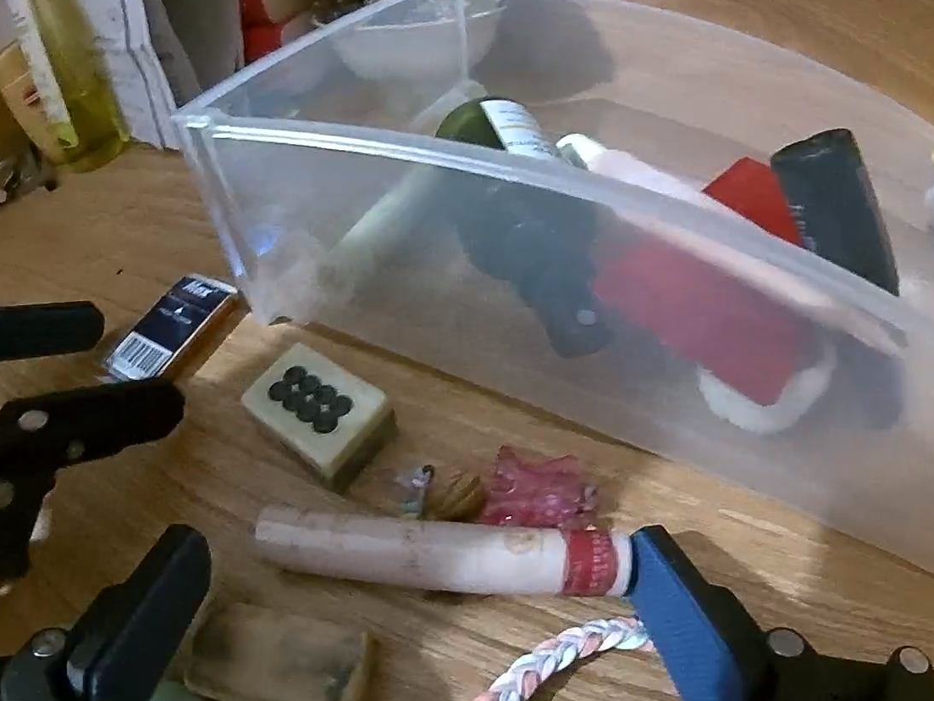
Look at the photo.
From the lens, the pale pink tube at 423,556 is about 11cm away.
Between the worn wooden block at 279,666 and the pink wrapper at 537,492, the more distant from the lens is the pink wrapper.
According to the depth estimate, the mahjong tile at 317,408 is 13cm from the camera.
